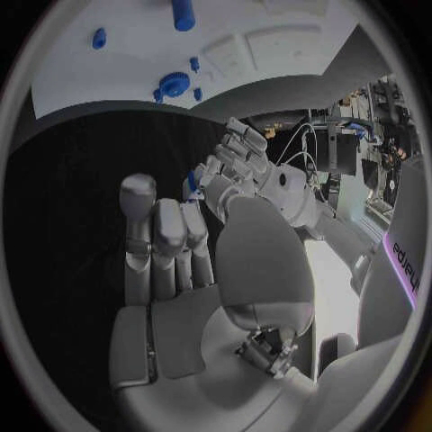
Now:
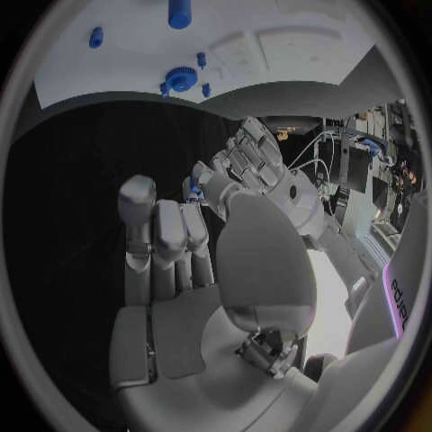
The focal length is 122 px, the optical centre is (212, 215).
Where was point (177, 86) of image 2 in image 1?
[171, 92]
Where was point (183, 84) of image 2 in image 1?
[176, 89]
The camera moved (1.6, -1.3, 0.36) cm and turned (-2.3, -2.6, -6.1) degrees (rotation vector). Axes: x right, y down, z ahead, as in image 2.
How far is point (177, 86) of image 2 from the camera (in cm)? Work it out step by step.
Same point in image 1: (171, 92)
Lens distortion: too large to triangulate
Depth ≈ 17.9 cm
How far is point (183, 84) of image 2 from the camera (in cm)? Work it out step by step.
Same point in image 1: (176, 89)
Lens distortion: too large to triangulate
Depth ≈ 17.7 cm
